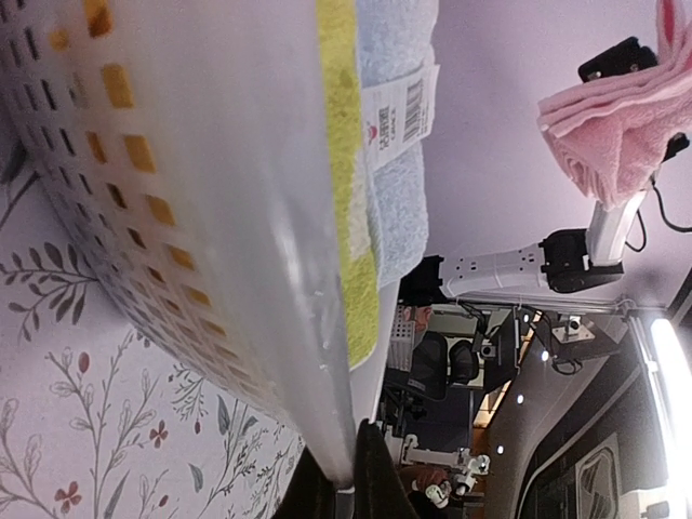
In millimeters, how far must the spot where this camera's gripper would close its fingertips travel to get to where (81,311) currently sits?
106

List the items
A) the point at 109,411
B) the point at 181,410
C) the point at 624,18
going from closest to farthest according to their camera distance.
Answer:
the point at 109,411
the point at 181,410
the point at 624,18

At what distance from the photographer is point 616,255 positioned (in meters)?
0.451

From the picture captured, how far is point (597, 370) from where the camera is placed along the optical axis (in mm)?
2960

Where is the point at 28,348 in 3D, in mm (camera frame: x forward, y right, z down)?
(90, -106, 32)

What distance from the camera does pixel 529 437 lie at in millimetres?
4180

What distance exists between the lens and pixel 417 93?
12.4cm

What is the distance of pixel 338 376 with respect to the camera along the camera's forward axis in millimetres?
65

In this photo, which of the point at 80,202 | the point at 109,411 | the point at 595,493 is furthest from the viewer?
the point at 595,493

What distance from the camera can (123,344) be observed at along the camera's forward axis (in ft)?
0.448

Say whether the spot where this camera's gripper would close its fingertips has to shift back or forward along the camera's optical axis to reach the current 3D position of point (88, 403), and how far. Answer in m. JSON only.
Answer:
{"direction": "forward", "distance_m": 0.021}

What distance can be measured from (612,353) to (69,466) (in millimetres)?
1125

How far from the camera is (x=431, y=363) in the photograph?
1879 millimetres

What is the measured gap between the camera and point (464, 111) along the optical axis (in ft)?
2.194

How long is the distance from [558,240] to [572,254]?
3.6cm

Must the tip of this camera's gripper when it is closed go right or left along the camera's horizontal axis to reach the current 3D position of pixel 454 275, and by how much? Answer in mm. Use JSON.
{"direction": "right", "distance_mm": 198}

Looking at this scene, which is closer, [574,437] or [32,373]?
[32,373]

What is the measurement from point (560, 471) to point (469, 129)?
170.61 inches

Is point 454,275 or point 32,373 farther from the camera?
point 454,275

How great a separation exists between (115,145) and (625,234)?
1.859 ft

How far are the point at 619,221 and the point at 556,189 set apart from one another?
0.357 m

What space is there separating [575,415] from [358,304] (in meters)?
4.362

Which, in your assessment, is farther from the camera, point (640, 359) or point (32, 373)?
point (640, 359)

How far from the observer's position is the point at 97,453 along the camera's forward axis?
0.116 meters

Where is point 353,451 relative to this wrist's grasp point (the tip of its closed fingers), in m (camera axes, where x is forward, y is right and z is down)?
(-0.017, 0.002, -0.006)

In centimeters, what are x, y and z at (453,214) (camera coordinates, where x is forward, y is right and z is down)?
(83.8, 26.1, -9.3)

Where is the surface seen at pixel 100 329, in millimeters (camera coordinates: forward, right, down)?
(124, -97, 30)
